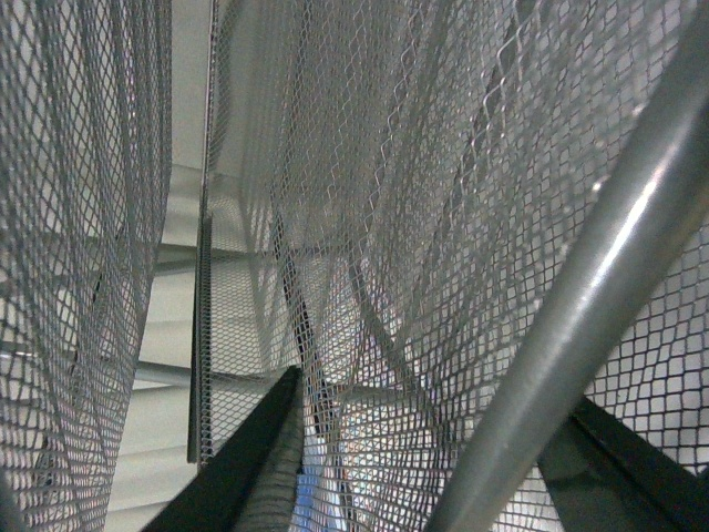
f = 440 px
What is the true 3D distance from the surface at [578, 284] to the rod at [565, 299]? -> 0.4 cm
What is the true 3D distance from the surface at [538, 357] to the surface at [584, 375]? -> 0.8 cm
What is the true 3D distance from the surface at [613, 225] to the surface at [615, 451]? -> 3.8 cm
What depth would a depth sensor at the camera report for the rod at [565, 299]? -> 7.5 cm
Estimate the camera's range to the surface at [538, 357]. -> 8.2 cm
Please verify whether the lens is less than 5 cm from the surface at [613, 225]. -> no
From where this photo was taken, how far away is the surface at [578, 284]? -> 7.3 cm
